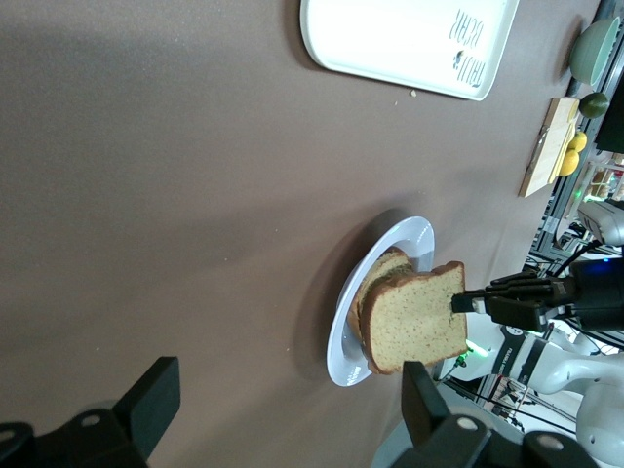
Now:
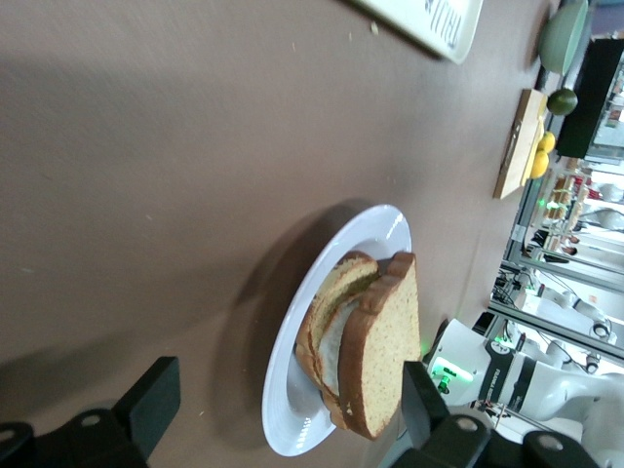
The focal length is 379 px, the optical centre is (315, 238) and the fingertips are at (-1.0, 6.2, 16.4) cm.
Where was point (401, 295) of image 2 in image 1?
[432, 286]
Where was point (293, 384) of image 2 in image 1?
[345, 338]
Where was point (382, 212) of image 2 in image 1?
[413, 221]
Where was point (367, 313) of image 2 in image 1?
[387, 284]
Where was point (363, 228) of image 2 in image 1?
[399, 234]
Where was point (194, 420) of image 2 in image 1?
[281, 354]
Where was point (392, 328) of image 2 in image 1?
[414, 304]
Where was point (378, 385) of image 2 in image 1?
[391, 337]
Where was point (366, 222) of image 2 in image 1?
[401, 230]
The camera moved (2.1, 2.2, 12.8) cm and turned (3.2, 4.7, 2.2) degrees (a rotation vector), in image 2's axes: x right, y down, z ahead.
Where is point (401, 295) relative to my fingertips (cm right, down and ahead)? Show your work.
Same point in image 1: (432, 286)
Lens distortion: small
Corrected for the turn = (432, 286) rotated by (-3.2, -4.7, -2.2) degrees = (402, 303)
Parallax in y = 303 - 295 = 8 px, too small to triangulate
Depth by eye ≈ 31.7 cm
Right of the camera = (x - centre x) × depth / focal length = (401 - 315) × 31.7 / 379 = 7.2 cm
Down from the camera = (y - centre y) × depth / focal length = (295 - 238) × 31.7 / 379 = 4.8 cm
Offset = (right, down, depth) - fingertips = (7.2, 4.8, 31.7) - (-1.0, 6.2, 16.4) = (8.2, -1.4, 15.3) cm
Is that point where the fingertips would close? no
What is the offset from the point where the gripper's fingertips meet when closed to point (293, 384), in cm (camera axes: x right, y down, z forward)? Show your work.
Same point in image 1: (345, 338)
Lens distortion: small
Corrected for the turn = (345, 338) rotated by (-3.2, -4.7, -2.2) degrees = (318, 360)
Parallax in x = 318 - 293 = 25 px
Pixels from centre = 318 - 315 = 3 px
Depth = (focal length × move right - pixels from centre × move ahead) / parallax = (379 × 2.1 - 3 × 12.8) / 25 = (795.9 - 38.4) / 25 = 757.5 / 25 = 30.3 cm
Right of the camera = (x - centre x) × depth / focal length = (293 - 315) × 30.3 / 379 = -1.8 cm
Down from the camera = (y - centre y) × depth / focal length = (384 - 238) × 30.3 / 379 = 11.7 cm
Offset = (right, down, depth) - fingertips = (-1.8, 11.7, 30.3) - (-1.0, 6.2, 16.4) = (-0.8, 5.5, 13.9) cm
Is that point where the fingertips would close? no
